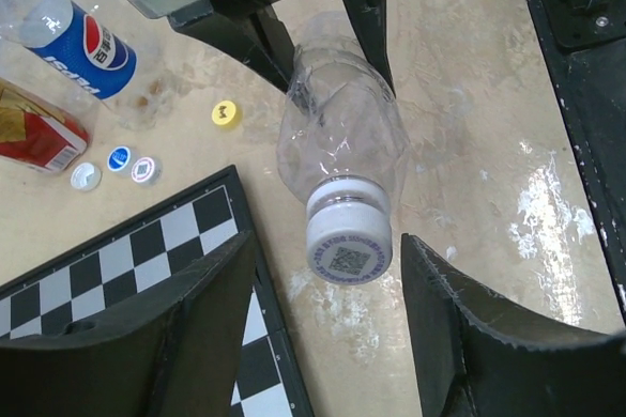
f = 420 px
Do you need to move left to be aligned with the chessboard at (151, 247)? yes
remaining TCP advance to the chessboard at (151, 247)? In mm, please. roughly 128 mm
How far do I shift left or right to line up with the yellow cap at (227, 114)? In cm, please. 11.6 cm to the left
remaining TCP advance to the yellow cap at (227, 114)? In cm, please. roughly 25.4 cm
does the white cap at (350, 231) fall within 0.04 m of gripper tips yes
